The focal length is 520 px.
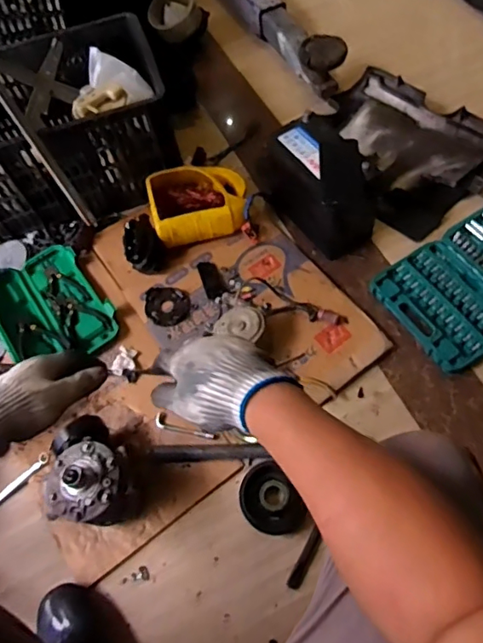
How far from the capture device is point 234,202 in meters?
1.13

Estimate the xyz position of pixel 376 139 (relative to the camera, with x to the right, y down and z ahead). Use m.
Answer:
(0.337, -0.459, 1.263)

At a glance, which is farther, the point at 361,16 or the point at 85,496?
the point at 361,16

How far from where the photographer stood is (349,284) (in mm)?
1095

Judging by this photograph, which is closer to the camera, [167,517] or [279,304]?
[167,517]

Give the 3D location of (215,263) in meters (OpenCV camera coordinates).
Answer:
(-0.058, -0.130, 1.145)

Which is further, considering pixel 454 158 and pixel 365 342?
pixel 454 158

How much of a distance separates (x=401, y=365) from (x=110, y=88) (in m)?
0.84

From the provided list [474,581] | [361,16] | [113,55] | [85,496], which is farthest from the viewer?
[361,16]

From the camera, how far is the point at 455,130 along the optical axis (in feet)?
3.98

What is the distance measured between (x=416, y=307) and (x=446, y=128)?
49.9 cm

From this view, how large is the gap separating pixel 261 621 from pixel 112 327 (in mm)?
590

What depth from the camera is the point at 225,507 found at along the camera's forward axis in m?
0.92

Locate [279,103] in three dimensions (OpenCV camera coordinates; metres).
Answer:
(0.106, -0.607, 1.401)

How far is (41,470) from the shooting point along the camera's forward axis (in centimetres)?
97.7

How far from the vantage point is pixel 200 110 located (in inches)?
58.07

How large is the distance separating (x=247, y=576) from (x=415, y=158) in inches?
37.90

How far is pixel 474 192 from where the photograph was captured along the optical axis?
46.07 inches

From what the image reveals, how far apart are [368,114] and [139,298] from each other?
74.9cm

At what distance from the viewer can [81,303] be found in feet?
3.63

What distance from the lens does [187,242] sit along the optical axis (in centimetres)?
114.1

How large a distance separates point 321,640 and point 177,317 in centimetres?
71.2

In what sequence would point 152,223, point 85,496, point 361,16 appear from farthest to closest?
point 361,16 > point 152,223 > point 85,496
